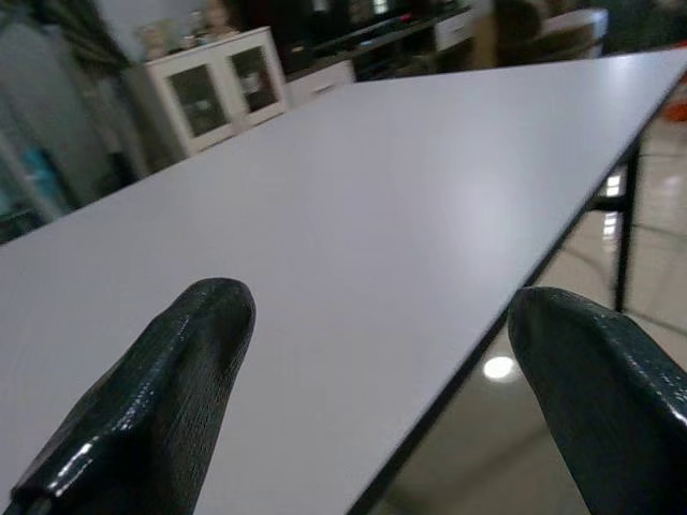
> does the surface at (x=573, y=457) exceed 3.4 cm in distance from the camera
yes
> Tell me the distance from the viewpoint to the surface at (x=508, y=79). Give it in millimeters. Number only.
806
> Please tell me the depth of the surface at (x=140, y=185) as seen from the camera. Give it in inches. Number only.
34
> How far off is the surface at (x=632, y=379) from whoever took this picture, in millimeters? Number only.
65
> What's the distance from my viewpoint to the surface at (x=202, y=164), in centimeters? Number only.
85
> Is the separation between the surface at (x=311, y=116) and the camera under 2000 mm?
yes
